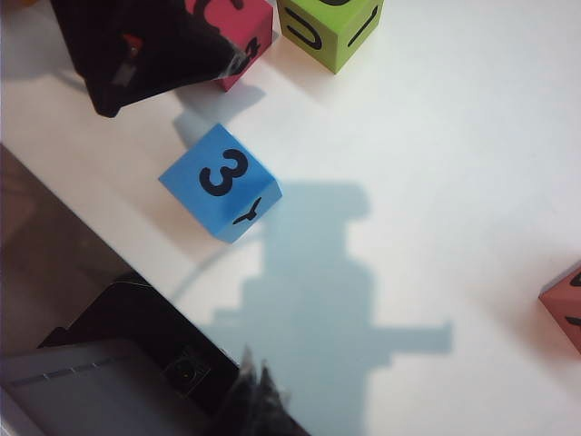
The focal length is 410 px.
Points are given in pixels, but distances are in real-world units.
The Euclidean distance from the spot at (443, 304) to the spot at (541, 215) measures 9.0 cm.
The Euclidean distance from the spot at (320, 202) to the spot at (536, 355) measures 17.4 cm.
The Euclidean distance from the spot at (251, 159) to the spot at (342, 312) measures 12.0 cm.
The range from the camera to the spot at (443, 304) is 27.8 cm.
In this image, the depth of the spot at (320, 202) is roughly 29.0 cm.
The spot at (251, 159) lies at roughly 24.5 cm from the camera.
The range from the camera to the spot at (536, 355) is 27.1 cm.
